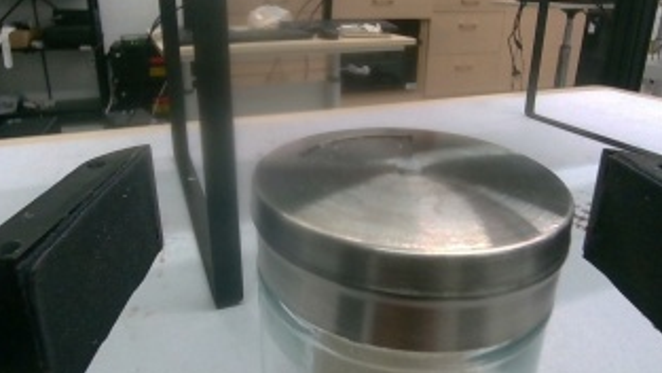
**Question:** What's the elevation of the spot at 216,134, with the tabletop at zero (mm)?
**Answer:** 78 millimetres

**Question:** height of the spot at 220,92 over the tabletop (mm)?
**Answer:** 93 millimetres

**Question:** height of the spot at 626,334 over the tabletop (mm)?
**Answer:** 0 millimetres

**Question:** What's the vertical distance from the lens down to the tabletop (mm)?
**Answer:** 128 millimetres

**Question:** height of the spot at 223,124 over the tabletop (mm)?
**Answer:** 81 millimetres

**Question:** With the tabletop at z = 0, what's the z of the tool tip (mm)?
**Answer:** 87 millimetres

